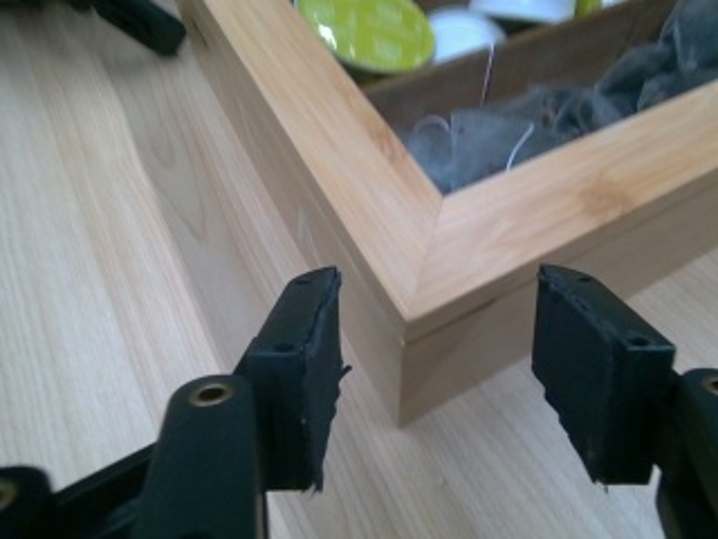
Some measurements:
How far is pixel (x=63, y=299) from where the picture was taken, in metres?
0.20 m

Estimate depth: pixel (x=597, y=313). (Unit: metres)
0.07 m

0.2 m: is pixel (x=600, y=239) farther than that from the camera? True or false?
false

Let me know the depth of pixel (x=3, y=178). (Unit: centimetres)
24 cm

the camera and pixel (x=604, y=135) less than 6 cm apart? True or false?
false

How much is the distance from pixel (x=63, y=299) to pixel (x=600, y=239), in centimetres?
20 cm

